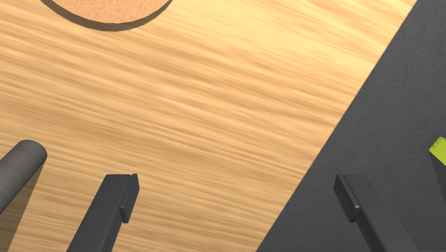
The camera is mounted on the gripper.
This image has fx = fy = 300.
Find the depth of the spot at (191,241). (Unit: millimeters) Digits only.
289
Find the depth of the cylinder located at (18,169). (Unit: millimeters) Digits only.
204
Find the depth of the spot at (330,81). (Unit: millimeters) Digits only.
210
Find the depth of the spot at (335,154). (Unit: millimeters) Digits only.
1283
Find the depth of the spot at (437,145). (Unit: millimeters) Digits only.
1243
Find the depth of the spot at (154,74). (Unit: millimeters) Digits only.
204
